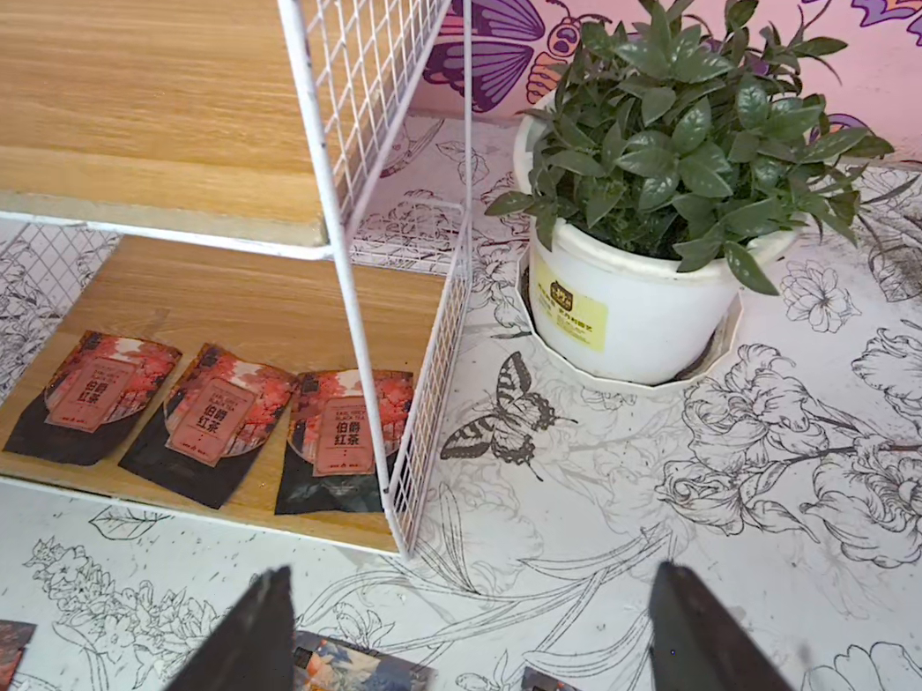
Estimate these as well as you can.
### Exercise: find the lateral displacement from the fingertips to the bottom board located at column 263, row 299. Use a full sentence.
The off-center distance of the bottom board located at column 263, row 299 from the gripper centerline is 0.163 m to the left.

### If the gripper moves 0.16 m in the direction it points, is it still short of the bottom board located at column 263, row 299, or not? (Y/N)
Y

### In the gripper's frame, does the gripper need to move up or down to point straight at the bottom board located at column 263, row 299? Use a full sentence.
To aim directly at the bottom board located at column 263, row 299, the end effector must shift, in its own frame, down.

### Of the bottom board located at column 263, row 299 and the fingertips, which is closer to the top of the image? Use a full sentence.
The bottom board located at column 263, row 299 is closer to the top edge than the fingertips.

